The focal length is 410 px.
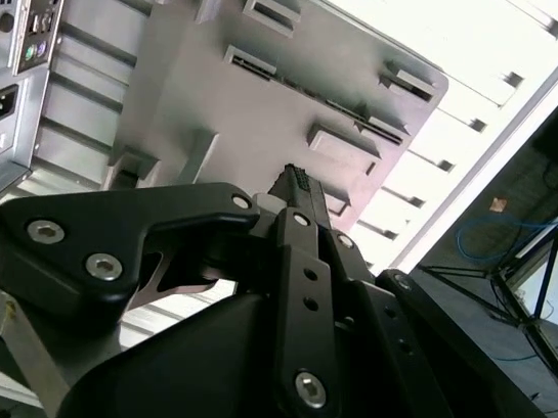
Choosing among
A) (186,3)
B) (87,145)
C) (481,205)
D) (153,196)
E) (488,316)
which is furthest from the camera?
(488,316)

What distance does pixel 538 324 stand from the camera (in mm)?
1128

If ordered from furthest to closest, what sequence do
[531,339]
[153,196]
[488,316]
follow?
[488,316]
[531,339]
[153,196]

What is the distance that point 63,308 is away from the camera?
7.0 centimetres

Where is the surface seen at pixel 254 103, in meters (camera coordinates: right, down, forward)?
(-0.019, -0.080, 0.311)

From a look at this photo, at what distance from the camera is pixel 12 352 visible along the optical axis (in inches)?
3.02

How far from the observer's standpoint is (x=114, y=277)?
74 mm

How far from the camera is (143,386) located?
0.060 meters

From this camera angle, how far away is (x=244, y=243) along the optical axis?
0.119 metres

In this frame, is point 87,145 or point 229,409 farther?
point 87,145

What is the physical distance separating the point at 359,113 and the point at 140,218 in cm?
25.1

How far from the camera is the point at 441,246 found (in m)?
1.369

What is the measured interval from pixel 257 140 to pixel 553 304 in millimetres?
1468

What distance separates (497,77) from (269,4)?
17.8 cm

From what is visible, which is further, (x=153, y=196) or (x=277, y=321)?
(x=153, y=196)

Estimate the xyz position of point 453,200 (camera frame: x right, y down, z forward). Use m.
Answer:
(0.152, -0.007, 0.360)

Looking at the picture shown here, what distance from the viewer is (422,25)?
287mm

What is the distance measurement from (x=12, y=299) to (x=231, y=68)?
25.5 cm

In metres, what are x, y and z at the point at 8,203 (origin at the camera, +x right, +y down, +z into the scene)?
(-0.053, -0.001, 0.077)

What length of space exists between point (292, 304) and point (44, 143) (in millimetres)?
333

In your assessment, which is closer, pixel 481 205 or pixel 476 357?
pixel 476 357

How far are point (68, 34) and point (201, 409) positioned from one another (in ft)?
1.040

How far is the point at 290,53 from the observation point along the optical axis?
293 mm
